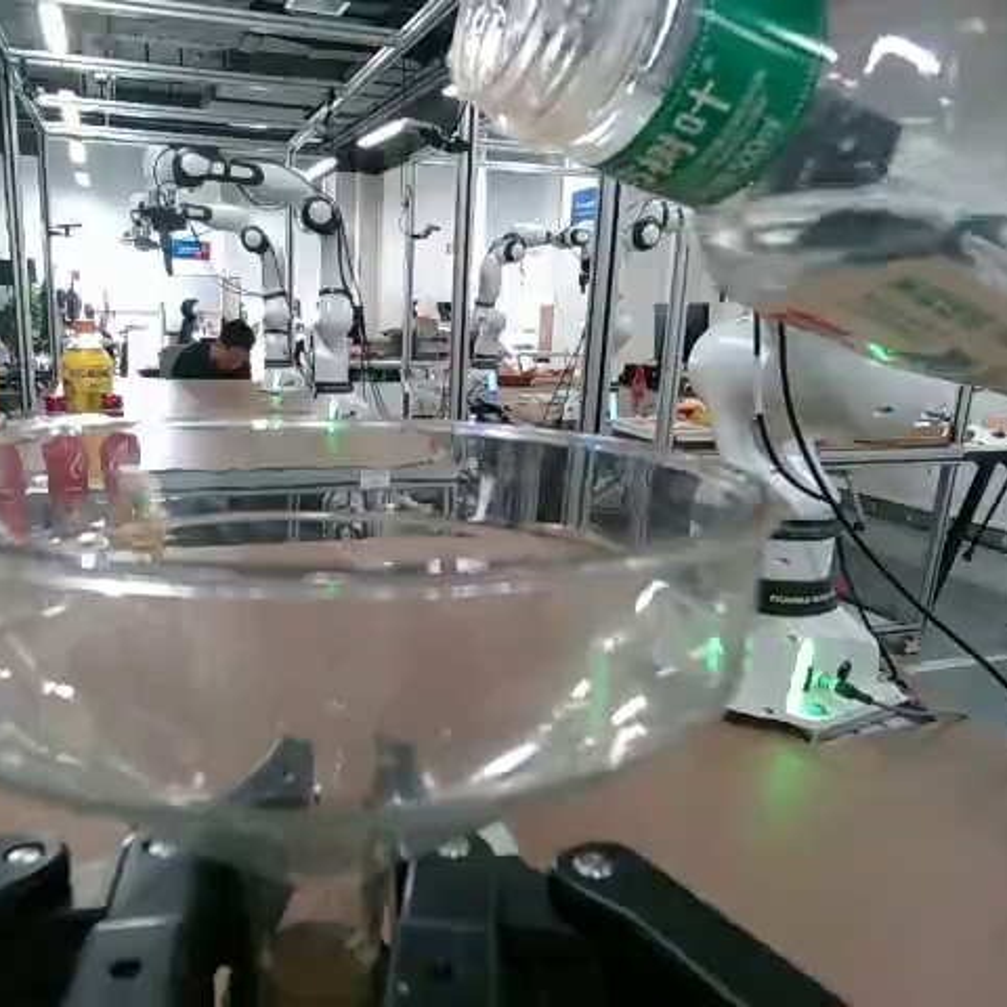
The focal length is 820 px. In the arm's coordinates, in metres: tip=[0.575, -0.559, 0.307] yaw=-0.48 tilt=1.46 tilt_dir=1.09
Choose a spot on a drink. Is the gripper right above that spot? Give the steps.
Drink: pixel (699, 105)
Spot straight below the gripper: below the picture
Gap right in the picture: about 0.106 m
Gap up in the picture: about 0.150 m
Picture right, in the arm's axes = (cos(yaw), sin(yaw)) = (cos(-0.48), sin(-0.48)) = (0.887, -0.462)
Picture up, in the arm's axes = (-sin(yaw), cos(yaw)) = (0.462, 0.887)
Move = gap right * picture right + gap up * picture up = 0.106 * (0.887, -0.462) + 0.150 * (0.462, 0.887) = (0.163, 0.084) m
New position = tip + move = (0.575, -0.559) + (0.163, 0.084) = (0.738, -0.475) m
Length of the move = sqrt(0.163^2 + 0.084^2) = 0.183 m
Lined up (within 0.02 m)? 0.183 >= 0.02, so no
